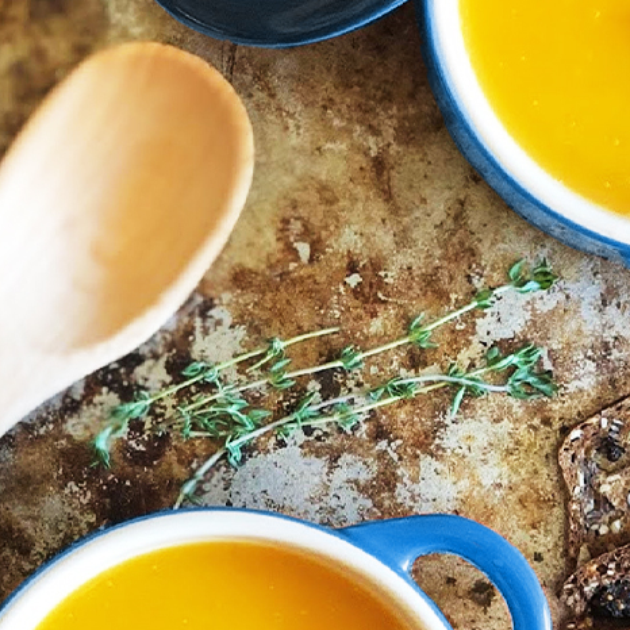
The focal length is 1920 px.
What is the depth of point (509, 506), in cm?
39.4
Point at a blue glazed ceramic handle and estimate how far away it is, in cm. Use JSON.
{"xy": [510, 586], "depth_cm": 35.6}
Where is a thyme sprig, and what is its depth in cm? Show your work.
Position in the image: (280, 379)
Opposite edges: (93, 452), (556, 277)
Size in pixels = √((556 - 93)² + (452 - 277)²) = 495 px
Physical size ≈ 10.0 cm
Depth = focal length × physical size / size in pixels = 1920 × 10.0 / 495 = 38.8 cm
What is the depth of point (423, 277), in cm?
39.2
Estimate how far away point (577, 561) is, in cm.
39.5
